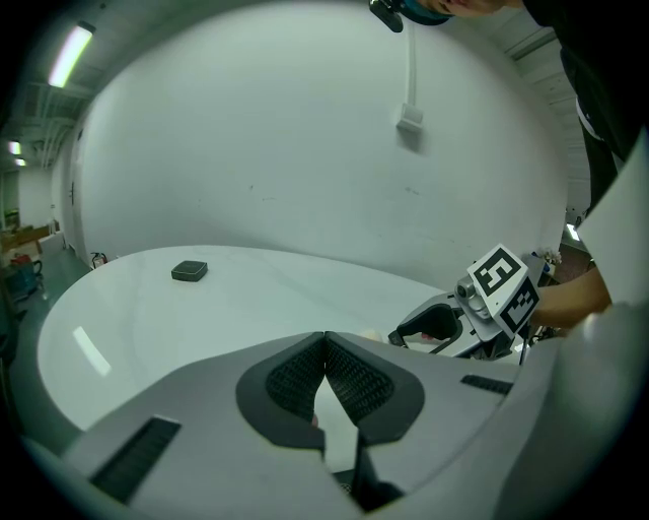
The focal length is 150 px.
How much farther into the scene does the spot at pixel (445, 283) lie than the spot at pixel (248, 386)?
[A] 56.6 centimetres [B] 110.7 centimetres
A

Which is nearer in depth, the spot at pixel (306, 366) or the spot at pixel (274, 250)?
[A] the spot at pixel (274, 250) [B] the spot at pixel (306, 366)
B

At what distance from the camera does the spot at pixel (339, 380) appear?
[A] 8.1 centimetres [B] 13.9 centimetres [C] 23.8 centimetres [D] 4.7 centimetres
A

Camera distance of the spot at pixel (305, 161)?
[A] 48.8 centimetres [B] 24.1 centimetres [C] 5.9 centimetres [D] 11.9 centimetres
A

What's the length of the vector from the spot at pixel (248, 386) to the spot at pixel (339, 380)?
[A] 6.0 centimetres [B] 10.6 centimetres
A

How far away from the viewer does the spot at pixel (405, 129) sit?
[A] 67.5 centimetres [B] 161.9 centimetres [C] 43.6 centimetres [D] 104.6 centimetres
C

